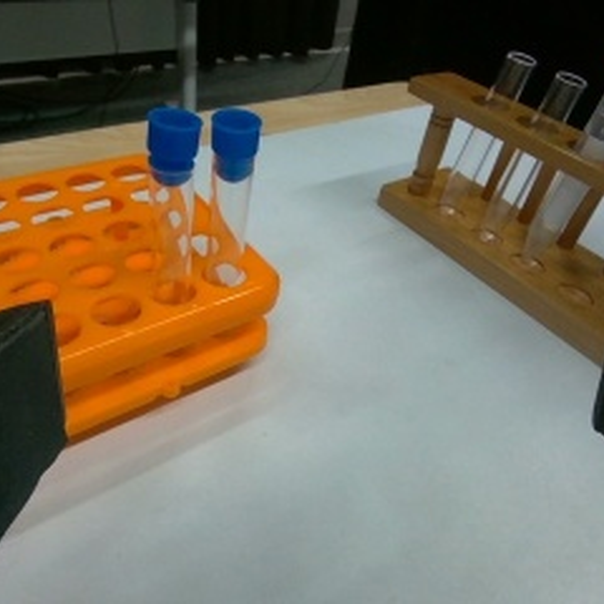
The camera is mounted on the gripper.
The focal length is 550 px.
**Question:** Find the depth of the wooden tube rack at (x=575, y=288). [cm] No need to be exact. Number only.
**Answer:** 30

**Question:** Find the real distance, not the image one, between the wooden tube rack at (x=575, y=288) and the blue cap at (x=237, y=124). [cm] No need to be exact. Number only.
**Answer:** 22

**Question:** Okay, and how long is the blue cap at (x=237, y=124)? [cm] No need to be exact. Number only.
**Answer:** 2

